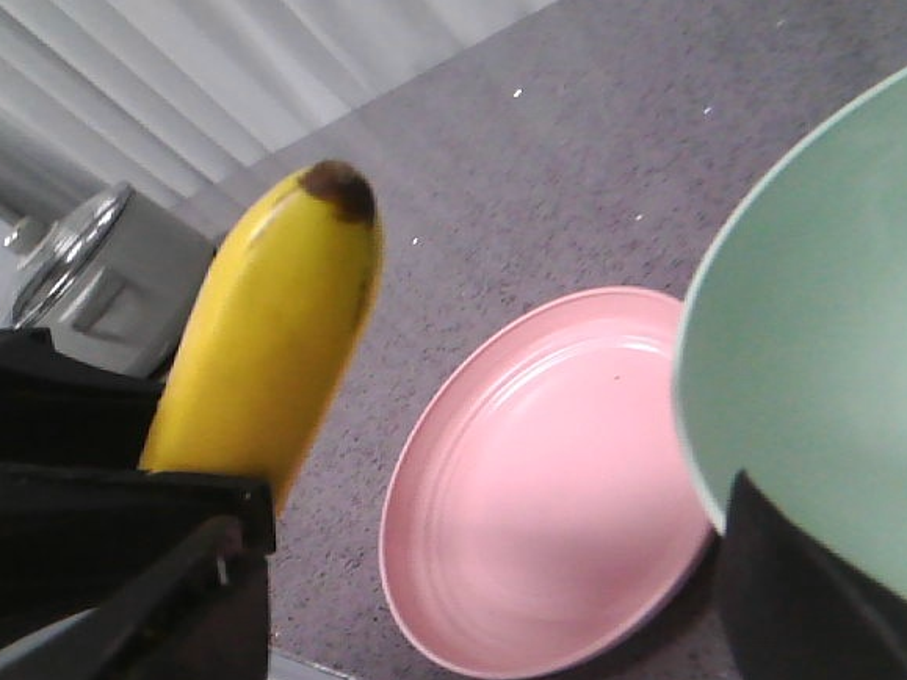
real length of the banana?
(A) 0.075 meters (B) 0.016 meters (C) 0.034 meters (D) 0.007 meters
(A) 0.075 meters
Not the length, the width: how wide is the banana?
(A) 0.108 meters (B) 0.036 meters (C) 0.063 meters
(B) 0.036 meters
How far is it from the plate at [544, 520] over to the banana at [285, 298]?
(A) 0.385 meters (B) 0.231 meters (C) 0.083 meters (D) 0.139 meters
(B) 0.231 meters
closer one? the plate at [544, 520] / the banana
(A) the plate (B) the banana
(B) the banana
